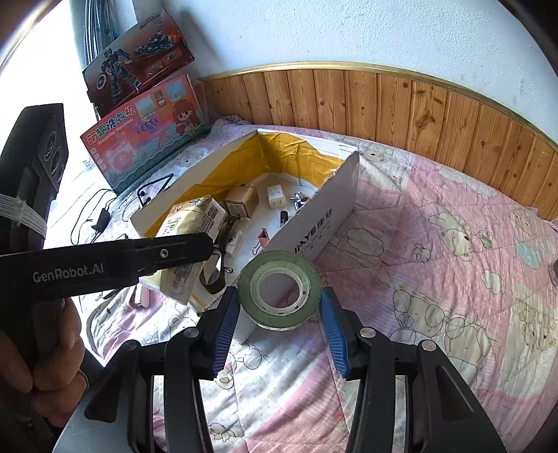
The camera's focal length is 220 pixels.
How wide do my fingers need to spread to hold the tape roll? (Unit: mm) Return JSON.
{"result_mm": 48}

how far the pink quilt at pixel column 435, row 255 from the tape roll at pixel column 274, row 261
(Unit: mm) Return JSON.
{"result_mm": 299}

